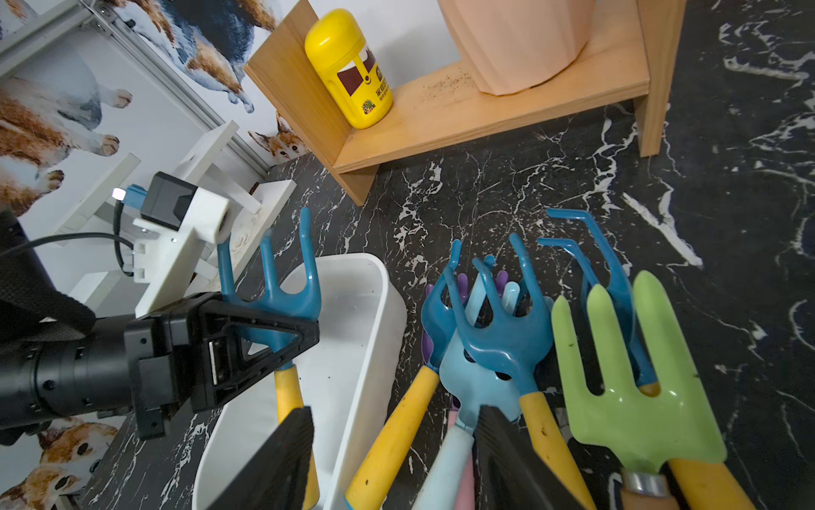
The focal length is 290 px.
Q: How far does the hand have to reach forward to get level with the rake at (282,309)?
A: 0.133 m.
Q: Is the rake at (282,309) to the gripper's left or to its right?
A: Left.
